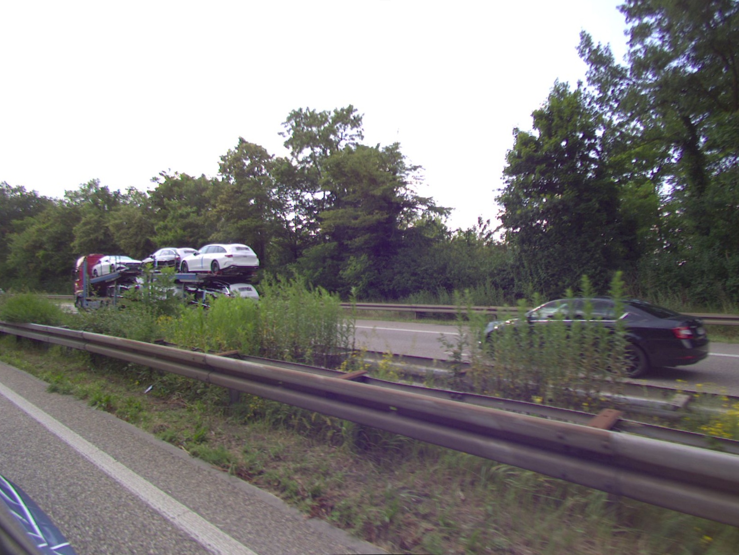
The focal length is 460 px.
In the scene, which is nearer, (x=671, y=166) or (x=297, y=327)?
(x=297, y=327)

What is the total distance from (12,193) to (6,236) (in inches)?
424

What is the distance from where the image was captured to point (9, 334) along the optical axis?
11.0 metres

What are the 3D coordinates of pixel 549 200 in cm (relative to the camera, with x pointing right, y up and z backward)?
(878, 365, -2200)

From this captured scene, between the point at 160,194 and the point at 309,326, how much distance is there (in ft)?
153

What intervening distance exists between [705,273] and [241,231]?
2592 centimetres

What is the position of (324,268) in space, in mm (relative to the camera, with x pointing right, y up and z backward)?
(-2847, 595, -29593)

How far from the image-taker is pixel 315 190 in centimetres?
3213

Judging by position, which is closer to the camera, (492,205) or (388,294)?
(492,205)

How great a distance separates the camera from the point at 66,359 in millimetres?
8854

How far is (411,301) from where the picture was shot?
79.4ft

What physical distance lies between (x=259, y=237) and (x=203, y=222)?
192 inches

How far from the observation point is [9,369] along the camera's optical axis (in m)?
8.66

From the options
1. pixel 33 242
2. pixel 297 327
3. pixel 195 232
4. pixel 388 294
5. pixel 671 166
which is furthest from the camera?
pixel 33 242

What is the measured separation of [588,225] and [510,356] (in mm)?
11549

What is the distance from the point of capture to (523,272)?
2057 centimetres

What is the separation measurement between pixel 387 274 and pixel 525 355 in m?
15.5

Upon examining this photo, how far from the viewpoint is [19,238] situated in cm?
6725

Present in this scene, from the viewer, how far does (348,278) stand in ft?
89.2

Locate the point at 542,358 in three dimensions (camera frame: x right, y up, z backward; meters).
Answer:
(4.08, -1.84, -10.65)

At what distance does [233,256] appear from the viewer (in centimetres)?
2053

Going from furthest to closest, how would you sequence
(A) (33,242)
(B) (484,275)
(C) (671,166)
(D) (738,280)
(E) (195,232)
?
(A) (33,242) → (E) (195,232) → (C) (671,166) → (B) (484,275) → (D) (738,280)

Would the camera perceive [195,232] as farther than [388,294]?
Yes
